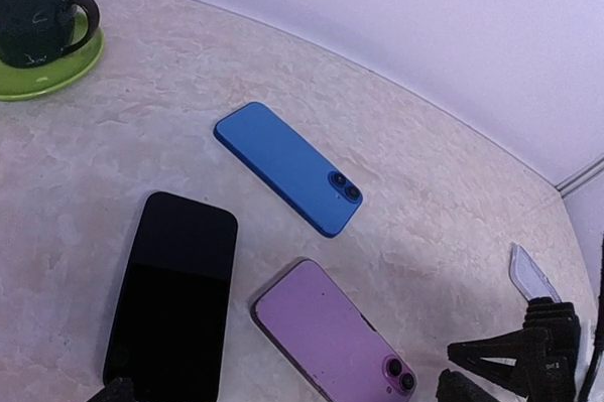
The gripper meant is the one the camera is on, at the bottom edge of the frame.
How do I reposition the tool tip sideways and up or down so it's aimed at the green saucer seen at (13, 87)? In mm, please. No need to be exact. Spell it out.
Left by two hundred thirty-seven millimetres; up by ninety-two millimetres

What is the depth value of the phone seen at (167, 332)? In mm, please. No need to be exact. Spell it out.
Two hundred eight millimetres

Would you say the lavender case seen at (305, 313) is left or right of the gripper?
Right

would 80 millimetres of forward travel leave the gripper short of the lavender case
True or false?
True

Which direction and how far sideways to align the fingertips with the phone seen at (167, 332)? In mm, please. No need to be exact. Spell it out.
Left by seventy-three millimetres

What's the remaining forward stroke to the green saucer? In mm, please. No need to be exact. Spell it out.
Two hundred three millimetres

